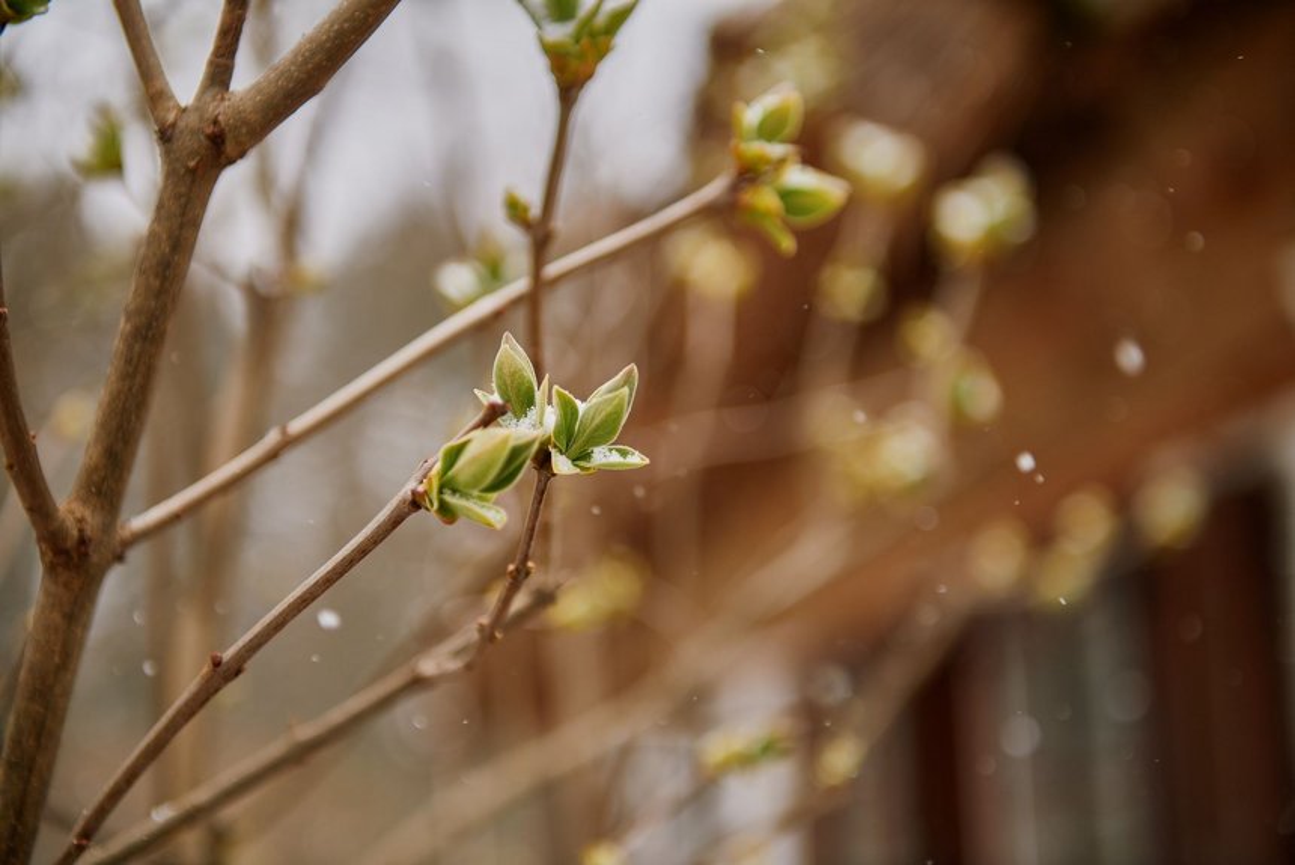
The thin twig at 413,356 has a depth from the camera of 38.1 centimetres.
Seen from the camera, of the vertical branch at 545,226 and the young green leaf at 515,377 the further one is the vertical branch.
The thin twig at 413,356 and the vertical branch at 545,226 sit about 4.1 centimetres from each other.
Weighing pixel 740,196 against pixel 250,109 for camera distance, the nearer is pixel 250,109.
